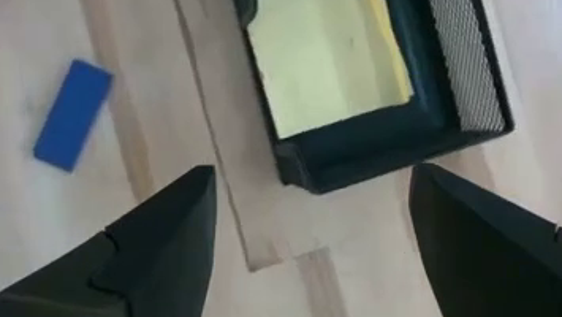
open gripper how much for the small blue eraser-like block near 83,92, in millimetres? Tell me briefly.
=> I'd say 20 millimetres.
Looking at this picture, how long is the small blue eraser-like block near 83,92, in millimetres? Tell me briefly.
=> Probably 49 millimetres.
The small blue eraser-like block near 83,92 — depth, in millimetres? Tell me briefly.
=> Estimated at 240 millimetres.
